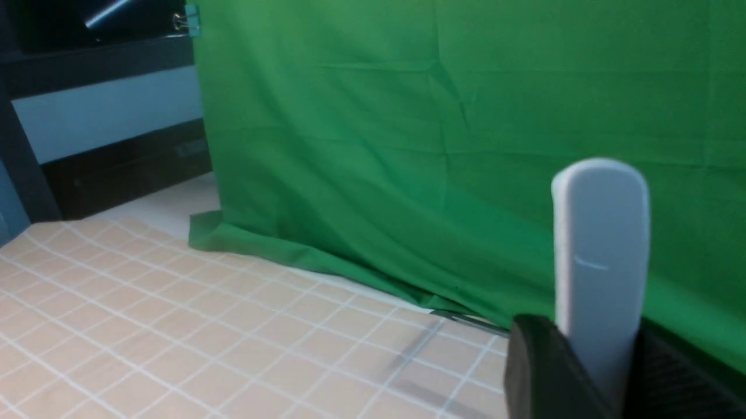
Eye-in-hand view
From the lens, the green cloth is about 46.7 cm away.
